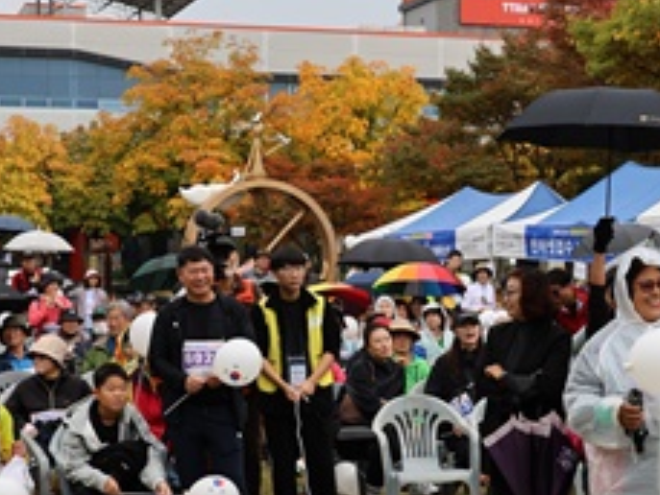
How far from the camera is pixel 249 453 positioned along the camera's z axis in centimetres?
934

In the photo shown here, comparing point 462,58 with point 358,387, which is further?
point 462,58

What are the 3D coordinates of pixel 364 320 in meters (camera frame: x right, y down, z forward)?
(0.30, 0.64, 11.49)

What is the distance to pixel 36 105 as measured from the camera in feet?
167

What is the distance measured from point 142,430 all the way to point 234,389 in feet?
1.88

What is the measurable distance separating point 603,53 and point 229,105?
1473 centimetres

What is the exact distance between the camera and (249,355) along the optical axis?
741cm

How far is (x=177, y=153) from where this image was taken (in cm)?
3601

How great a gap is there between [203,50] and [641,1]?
675 inches

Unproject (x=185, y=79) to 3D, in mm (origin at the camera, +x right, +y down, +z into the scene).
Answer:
(-3831, -4498, 36027)

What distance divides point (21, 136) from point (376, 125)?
431 inches

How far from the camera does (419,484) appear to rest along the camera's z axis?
9.03m

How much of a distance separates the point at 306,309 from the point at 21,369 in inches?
95.4

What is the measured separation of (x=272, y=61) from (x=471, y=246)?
1323 inches

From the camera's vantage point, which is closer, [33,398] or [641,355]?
[641,355]

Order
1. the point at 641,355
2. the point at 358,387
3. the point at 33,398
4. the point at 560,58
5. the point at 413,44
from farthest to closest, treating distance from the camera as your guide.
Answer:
the point at 413,44
the point at 560,58
the point at 358,387
the point at 33,398
the point at 641,355

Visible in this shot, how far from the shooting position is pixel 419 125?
31761 mm

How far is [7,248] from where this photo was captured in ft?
56.4

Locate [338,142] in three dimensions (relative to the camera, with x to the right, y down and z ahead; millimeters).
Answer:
(236, -2689, 34239)

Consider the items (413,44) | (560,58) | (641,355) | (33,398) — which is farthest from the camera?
(413,44)

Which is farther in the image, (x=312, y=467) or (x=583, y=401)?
(x=312, y=467)

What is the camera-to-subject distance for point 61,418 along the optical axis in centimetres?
798

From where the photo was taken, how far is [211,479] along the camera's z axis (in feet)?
24.2
